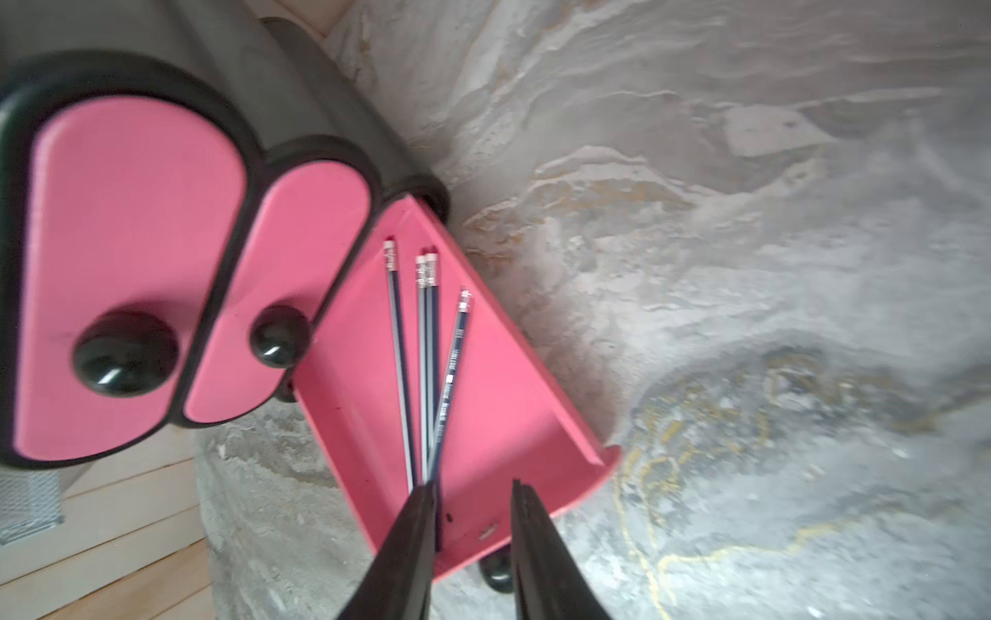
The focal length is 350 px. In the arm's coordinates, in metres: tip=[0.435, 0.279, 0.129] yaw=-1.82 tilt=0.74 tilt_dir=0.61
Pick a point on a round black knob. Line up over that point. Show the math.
Round black knob: pixel (125, 354)
Where the gripper would land: (572, 424)
Error right in the image ≈ -0.125 m
Error up in the image ≈ 0.033 m
Image right, in the arm's axes = (cos(yaw), sin(yaw)) = (cos(-1.82), sin(-1.82)) = (-0.247, -0.969)
Image up, in the arm's axes = (-sin(yaw), cos(yaw)) = (0.969, -0.247)
Move = error right * image right + error up * image up = -0.125 * (-0.247, -0.969) + 0.033 * (0.969, -0.247) = (0.063, 0.113) m
Target = tip + move = (0.435, 0.279) + (0.063, 0.113) = (0.498, 0.392) m
Length of the move = sqrt(0.063^2 + 0.113^2) = 0.129 m
Lined up to begin with (within 0.02 m)? 0.129 >= 0.02, so no
